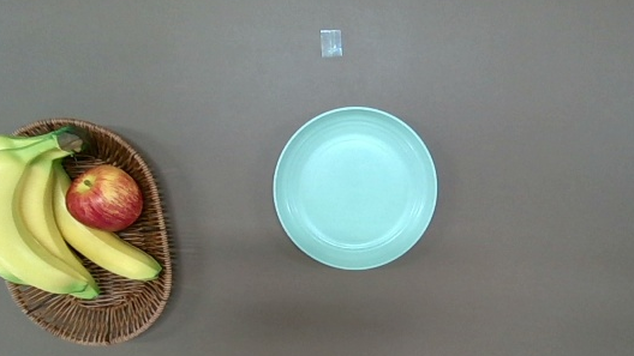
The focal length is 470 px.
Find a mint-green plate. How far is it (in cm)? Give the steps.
Pixel: (354, 179)
Edge pixels: (274, 188), (436, 188)
Size in the image = 436 - 274 = 162 px
Actual size ≈ 19.7 cm
Distance = focal length · actual size / size in the image = 470 · 19.7 / 162 = 57.2 cm
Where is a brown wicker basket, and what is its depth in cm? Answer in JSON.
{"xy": [127, 307], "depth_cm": 60.3}
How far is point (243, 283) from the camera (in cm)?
61.1
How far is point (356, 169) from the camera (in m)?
0.58
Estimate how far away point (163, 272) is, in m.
0.58
